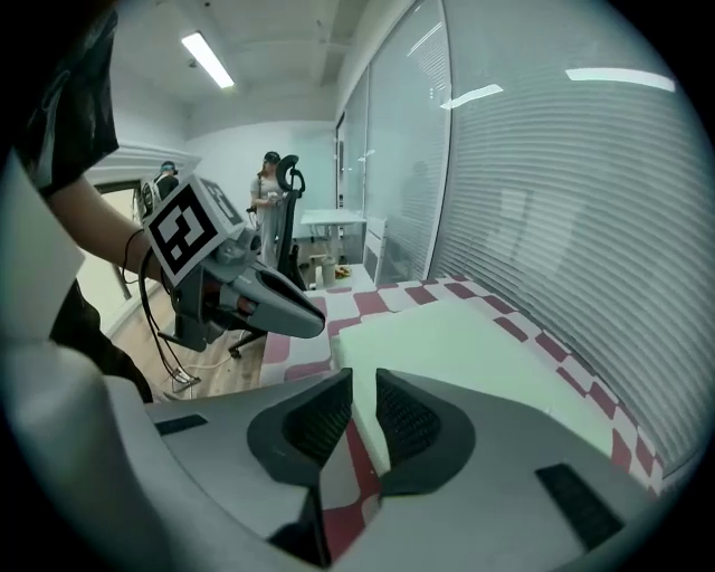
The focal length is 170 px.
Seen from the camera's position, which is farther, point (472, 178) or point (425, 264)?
point (425, 264)

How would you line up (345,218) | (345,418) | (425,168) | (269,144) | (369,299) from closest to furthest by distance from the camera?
(345,418)
(369,299)
(425,168)
(345,218)
(269,144)

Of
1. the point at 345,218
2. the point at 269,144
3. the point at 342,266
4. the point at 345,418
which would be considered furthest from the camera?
the point at 269,144

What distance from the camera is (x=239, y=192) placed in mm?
2744

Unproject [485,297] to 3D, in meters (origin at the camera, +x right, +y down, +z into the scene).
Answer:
(0.358, 0.034, 0.414)

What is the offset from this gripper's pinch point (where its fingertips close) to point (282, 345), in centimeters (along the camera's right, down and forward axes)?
(-12.0, 4.6, 14.7)

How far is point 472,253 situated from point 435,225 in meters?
0.217

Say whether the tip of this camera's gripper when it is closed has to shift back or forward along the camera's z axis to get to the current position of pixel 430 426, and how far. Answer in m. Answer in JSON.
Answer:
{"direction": "back", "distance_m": 0.056}

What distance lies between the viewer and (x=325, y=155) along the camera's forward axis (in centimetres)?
283.2

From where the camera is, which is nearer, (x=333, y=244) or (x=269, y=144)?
(x=333, y=244)

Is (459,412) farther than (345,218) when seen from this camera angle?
No

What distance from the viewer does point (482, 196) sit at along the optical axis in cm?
45.8

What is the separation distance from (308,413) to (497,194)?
66.4 cm

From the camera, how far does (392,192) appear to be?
3.380 ft

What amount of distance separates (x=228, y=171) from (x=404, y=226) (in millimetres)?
3778

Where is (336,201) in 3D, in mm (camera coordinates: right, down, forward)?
(-484, -1795, 3359)

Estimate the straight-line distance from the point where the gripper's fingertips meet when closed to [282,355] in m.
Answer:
0.181

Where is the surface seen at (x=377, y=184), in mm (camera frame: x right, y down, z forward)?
(143, -827, 1257)

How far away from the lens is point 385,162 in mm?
1048

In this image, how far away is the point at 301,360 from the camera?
0.234m

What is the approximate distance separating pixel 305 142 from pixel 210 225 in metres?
3.837

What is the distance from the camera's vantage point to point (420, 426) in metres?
0.056

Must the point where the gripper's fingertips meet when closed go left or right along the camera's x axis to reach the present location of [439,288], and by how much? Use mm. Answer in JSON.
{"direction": "right", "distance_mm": 234}

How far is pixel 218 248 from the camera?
11.8 centimetres

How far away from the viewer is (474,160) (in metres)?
0.443

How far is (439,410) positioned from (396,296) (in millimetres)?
360

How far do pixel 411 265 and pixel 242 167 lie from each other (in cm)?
376.7
